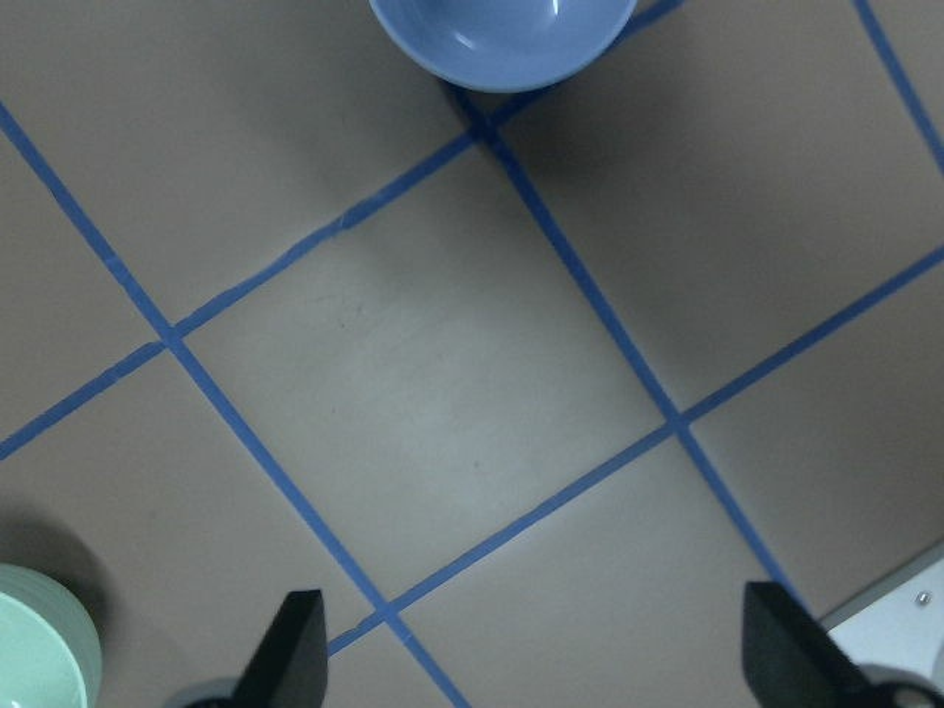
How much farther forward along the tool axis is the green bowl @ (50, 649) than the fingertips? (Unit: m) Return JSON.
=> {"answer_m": 0.248}
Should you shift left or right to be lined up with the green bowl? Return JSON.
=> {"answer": "left"}
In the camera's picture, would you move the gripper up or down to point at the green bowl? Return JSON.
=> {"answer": "down"}
